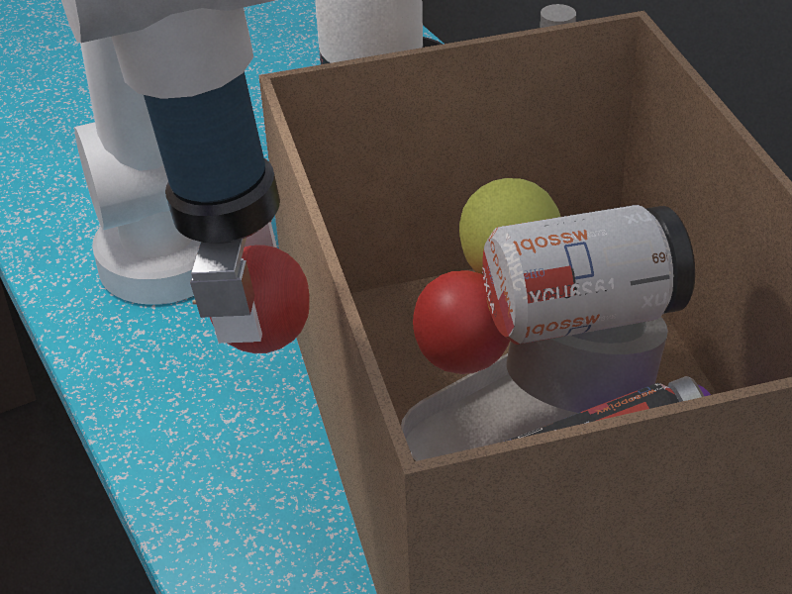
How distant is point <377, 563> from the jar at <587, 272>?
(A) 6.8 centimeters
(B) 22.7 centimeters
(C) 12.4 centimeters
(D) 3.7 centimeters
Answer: B
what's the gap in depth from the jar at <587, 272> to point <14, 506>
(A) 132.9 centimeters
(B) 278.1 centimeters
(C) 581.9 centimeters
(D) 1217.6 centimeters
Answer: A
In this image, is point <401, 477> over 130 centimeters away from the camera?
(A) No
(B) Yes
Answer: A
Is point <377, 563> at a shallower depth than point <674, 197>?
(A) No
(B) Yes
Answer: B
